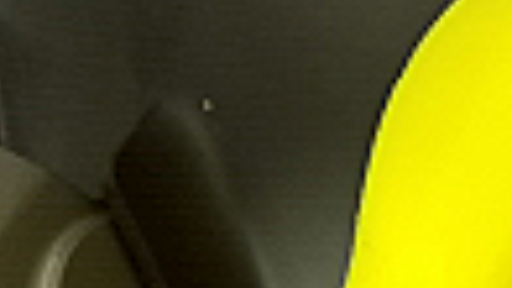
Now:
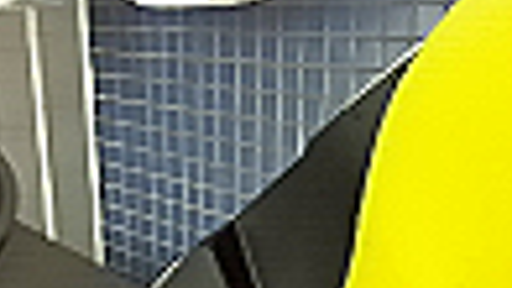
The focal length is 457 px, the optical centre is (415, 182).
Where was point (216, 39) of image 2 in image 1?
out of view
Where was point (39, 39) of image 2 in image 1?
out of view
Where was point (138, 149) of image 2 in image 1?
out of view
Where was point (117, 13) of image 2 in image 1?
out of view
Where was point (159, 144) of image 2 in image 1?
out of view
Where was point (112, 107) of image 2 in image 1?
out of view
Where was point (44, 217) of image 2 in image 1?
out of view
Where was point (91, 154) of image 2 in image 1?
out of view
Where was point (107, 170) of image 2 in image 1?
out of view
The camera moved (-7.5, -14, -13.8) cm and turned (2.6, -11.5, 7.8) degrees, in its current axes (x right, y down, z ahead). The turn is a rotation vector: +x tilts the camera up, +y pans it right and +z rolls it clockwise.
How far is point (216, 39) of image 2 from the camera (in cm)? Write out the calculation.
In image 1: out of view, so can't triangulate
Depth ≈ 86.9 cm
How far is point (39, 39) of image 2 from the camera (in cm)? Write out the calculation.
In image 1: out of view, so can't triangulate
Depth ≈ 98.4 cm
